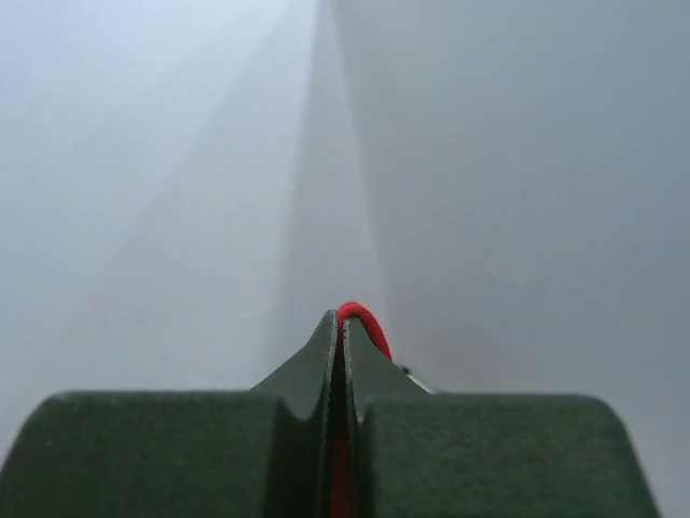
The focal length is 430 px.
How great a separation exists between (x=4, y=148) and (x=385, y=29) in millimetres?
634

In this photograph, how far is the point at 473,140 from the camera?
696mm

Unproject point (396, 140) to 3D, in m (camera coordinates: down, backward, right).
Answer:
(-0.247, -0.852, 0.102)

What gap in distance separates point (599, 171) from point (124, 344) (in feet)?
2.62

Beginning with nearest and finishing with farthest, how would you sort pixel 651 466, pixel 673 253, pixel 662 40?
pixel 662 40 → pixel 673 253 → pixel 651 466

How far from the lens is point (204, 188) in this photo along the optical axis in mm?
766

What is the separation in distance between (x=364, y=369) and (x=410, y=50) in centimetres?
75.8

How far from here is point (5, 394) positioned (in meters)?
0.67

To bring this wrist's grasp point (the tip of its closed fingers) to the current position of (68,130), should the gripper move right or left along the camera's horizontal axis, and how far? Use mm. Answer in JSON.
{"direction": "left", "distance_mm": 413}

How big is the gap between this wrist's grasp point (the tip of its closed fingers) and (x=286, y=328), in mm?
817

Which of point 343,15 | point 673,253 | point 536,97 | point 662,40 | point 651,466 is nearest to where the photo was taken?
point 662,40

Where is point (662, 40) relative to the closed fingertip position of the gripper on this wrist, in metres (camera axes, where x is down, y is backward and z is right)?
(-0.252, -0.289, 0.332)

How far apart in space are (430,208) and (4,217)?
707 mm

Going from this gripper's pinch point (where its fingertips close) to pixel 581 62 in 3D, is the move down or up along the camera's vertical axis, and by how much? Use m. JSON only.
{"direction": "up", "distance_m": 0.265}

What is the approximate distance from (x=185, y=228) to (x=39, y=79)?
298 mm

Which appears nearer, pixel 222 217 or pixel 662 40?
pixel 662 40

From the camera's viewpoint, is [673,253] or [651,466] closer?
[673,253]

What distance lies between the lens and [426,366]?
1.08m

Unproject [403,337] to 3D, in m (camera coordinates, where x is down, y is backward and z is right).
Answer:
(0.192, -1.107, 0.152)

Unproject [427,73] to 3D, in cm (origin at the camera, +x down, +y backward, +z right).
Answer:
(-32.4, -72.0, 14.0)

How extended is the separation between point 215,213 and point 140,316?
228 mm

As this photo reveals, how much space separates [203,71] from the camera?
0.72m

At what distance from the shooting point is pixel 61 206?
648 millimetres

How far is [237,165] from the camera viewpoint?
2.604ft

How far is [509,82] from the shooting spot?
602 mm

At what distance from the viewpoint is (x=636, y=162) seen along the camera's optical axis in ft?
1.66

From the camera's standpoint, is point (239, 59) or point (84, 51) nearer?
point (84, 51)
